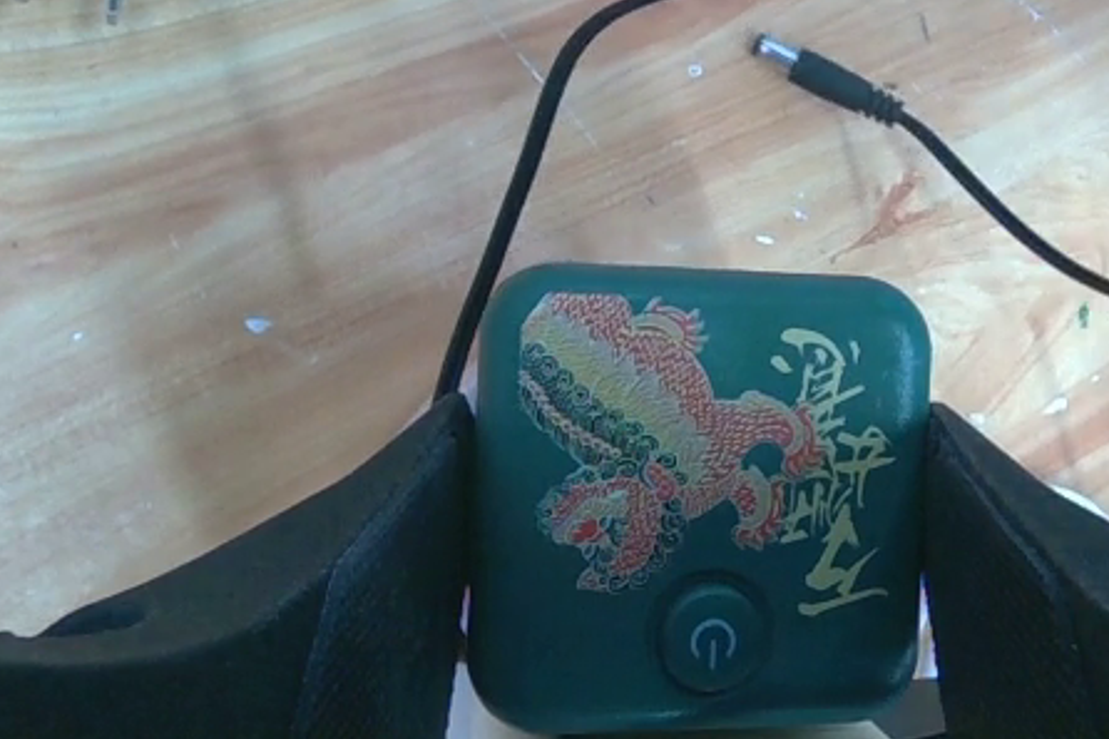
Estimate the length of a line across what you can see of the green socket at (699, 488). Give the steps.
Physical size ~ 5.5 cm
Endpoints: (691, 728), (707, 270)
Size in pixels = sqrt((707 - 691)**2 + (728 - 270)**2) = 458 px
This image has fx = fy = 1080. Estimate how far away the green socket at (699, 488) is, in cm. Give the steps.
Distance from the camera = focal length * physical size / size in pixels = 1080 * 5.5 / 458 = 13.0 cm
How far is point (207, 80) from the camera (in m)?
0.191
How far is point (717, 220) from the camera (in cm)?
23.6
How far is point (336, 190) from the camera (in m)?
0.201
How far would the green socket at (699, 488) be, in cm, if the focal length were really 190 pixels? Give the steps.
Distance from the camera = focal length * physical size / size in pixels = 190 * 5.5 / 458 = 2.3 cm
